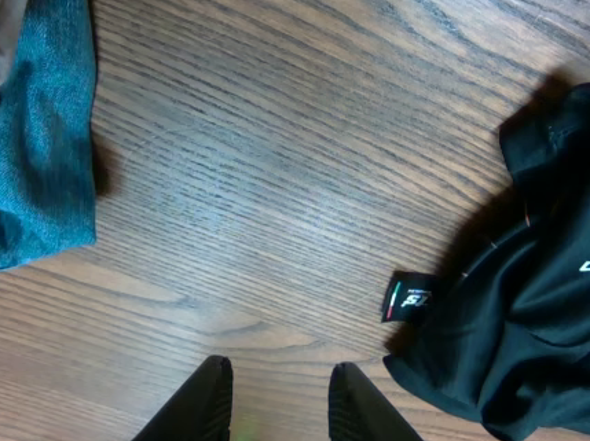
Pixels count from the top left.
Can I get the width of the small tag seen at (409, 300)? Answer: 0.02 m
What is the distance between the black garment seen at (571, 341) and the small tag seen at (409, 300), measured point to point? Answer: 0.06 m
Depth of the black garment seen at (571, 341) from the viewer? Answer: 0.16 m
